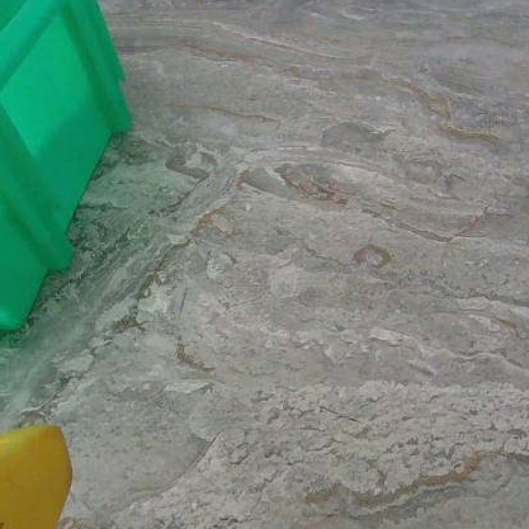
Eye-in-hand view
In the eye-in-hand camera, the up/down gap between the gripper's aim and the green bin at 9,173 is 29 mm up.
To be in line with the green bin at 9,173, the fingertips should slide 99 mm to the left.
